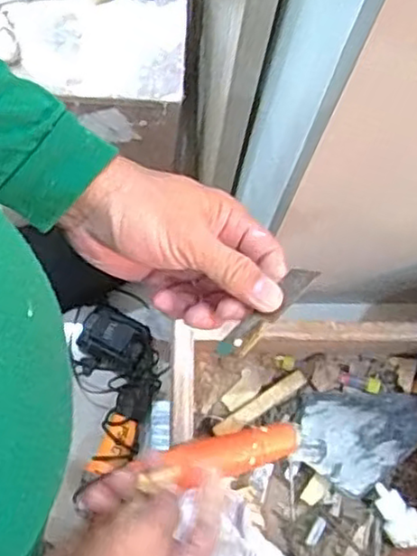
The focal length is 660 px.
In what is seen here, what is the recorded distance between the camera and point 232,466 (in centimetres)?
55.6

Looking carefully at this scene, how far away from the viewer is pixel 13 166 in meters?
0.37

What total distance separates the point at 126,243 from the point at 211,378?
0.31m

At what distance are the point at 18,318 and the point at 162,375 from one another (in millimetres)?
961

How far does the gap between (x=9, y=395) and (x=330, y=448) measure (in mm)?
419

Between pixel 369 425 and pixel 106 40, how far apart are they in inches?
24.92

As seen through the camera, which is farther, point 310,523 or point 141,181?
point 310,523

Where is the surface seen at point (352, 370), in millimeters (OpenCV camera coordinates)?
(143, 89, 678)

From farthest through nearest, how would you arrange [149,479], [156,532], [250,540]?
[250,540], [149,479], [156,532]

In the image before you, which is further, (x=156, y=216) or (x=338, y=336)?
(x=338, y=336)

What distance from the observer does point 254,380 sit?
2.200 feet

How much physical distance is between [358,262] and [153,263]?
10.69 inches

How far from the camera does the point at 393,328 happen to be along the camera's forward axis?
0.61 meters

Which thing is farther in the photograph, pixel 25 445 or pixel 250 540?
pixel 250 540

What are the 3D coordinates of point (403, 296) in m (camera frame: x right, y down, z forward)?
(0.200, 0.017, 0.685)

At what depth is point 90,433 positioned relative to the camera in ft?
3.96

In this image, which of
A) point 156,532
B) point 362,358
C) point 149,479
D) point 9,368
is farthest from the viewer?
point 362,358

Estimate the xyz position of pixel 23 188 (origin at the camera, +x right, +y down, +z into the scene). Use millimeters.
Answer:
(-107, -52, 374)

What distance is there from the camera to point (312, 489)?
25.16 inches

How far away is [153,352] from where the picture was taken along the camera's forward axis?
4.113ft

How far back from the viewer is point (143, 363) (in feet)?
4.02

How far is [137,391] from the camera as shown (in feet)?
4.02

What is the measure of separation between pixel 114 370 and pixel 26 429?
3.073ft
